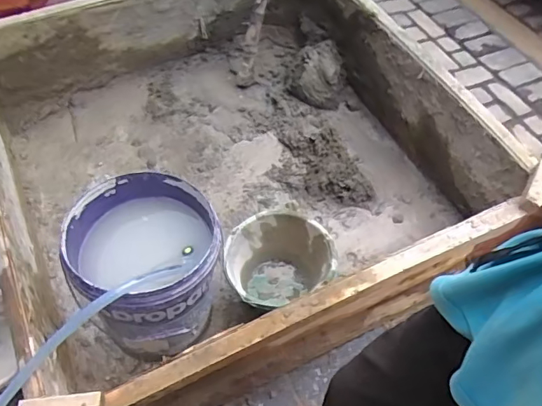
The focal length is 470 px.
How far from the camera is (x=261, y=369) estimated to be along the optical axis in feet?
3.502

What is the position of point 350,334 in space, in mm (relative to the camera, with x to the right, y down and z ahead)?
(199, 334, 1174)

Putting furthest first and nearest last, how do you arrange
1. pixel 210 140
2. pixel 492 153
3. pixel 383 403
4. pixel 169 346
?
pixel 210 140
pixel 492 153
pixel 169 346
pixel 383 403

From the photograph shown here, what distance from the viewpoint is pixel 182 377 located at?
820mm

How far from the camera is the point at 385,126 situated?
153.9cm

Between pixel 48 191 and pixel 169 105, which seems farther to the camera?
pixel 169 105

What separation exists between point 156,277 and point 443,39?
5.477 feet

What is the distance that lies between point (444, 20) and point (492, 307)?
6.236 ft

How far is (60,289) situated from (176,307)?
1.492 ft

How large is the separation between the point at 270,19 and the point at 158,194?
100.1cm

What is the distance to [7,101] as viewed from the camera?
1.464m

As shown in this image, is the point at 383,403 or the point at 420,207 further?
the point at 420,207

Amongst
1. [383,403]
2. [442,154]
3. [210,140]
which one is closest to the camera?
[383,403]

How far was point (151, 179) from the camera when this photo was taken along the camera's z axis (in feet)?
3.304

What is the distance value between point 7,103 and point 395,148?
124.1 centimetres

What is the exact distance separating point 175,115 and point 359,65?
0.618m

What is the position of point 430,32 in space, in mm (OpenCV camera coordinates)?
(658, -704, 2012)

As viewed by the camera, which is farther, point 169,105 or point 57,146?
point 169,105

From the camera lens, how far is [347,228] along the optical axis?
4.533ft

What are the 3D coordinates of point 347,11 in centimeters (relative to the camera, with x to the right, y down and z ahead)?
(23.6, -60.0, 152.1)

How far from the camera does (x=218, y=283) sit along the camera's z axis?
3.990 feet

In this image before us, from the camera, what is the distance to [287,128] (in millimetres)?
1552

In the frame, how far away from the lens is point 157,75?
5.441 feet
